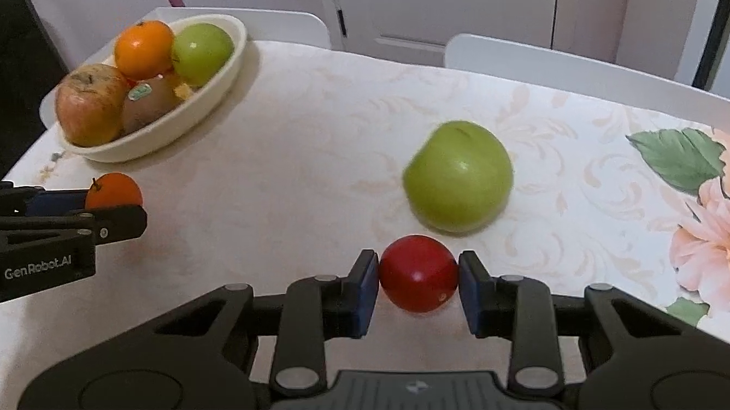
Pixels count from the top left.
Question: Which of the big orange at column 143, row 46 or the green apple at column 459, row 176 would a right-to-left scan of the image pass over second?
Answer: the big orange

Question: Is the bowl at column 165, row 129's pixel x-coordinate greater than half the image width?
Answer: no

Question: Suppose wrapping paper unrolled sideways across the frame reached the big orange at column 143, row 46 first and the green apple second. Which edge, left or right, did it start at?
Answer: left

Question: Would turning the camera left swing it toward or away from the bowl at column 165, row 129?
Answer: toward

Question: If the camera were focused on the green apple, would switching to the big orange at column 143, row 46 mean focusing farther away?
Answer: yes

